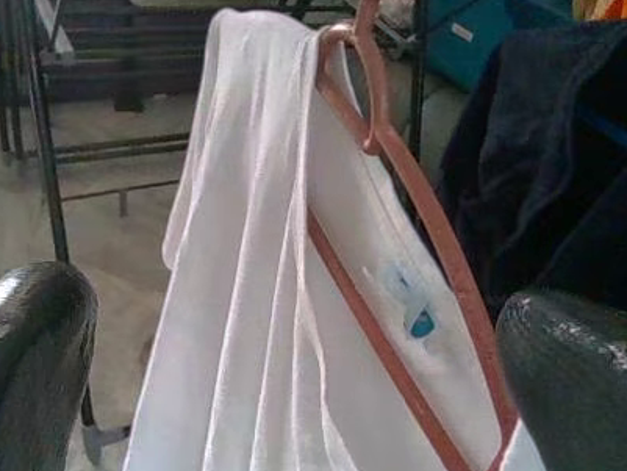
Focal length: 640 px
Query: Where along the depth axis is the spot at (53, 435), counting from the camera (m)?
Result: 0.079 metres
Query: how far is it the spot at (238, 345) to the spot at (319, 199)
(Unit: m)
Result: 0.118 metres
Query: How far is the spot at (549, 360) from where the picture was taken (m)?
Result: 0.089 metres
Query: Find the depth of the spot at (238, 345). (Unit: m)
Result: 0.385 metres
Query: which of the spot at (623, 349) and the spot at (326, 330) does the camera see from farther away
Result: the spot at (326, 330)
